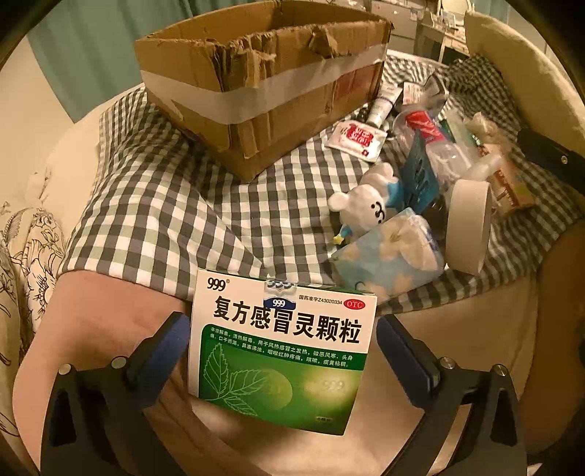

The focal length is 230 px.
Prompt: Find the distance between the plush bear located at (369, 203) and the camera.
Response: 163 mm

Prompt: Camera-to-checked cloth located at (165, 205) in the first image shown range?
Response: 150 mm

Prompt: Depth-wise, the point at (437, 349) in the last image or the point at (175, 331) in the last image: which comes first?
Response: the point at (175, 331) in the last image

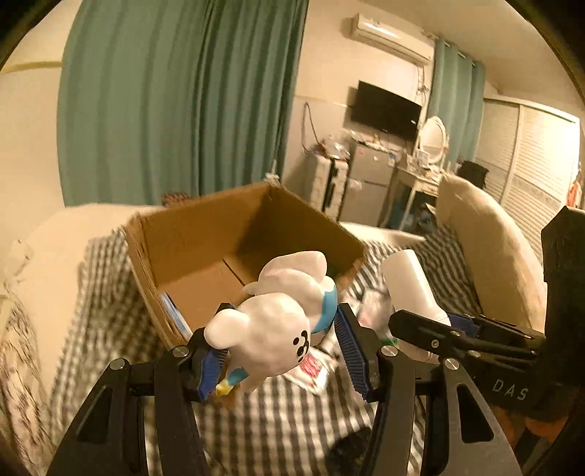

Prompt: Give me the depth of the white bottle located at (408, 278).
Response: 141 mm

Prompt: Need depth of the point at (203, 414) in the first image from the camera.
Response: 132 mm

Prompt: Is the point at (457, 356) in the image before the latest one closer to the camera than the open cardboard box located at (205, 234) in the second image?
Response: yes

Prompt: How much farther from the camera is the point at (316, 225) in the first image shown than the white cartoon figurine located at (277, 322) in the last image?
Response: 116 mm

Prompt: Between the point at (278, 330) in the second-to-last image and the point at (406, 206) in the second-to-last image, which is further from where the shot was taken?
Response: the point at (406, 206) in the second-to-last image

